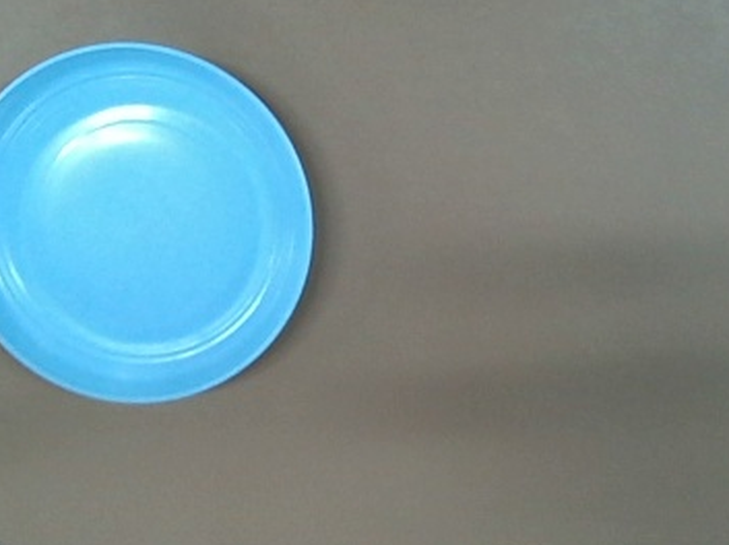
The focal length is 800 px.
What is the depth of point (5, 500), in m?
0.496
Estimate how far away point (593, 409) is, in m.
0.485
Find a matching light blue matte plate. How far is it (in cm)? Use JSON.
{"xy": [133, 221], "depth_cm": 45.6}
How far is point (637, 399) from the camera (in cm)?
48.3
